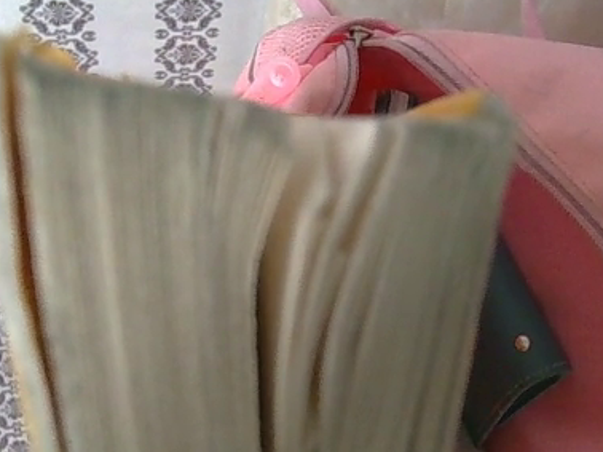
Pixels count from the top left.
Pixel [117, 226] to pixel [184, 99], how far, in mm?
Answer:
Roughly 12 mm.
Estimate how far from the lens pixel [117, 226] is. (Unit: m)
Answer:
Its depth is about 0.050 m.
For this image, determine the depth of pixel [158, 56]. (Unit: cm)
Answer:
The depth is 72.4 cm.
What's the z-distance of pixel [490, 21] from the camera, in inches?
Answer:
Pixel [490, 21] sits about 12.5 in away.
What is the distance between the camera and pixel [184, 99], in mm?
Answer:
Roughly 52 mm from the viewpoint.
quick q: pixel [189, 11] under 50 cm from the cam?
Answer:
Nope.
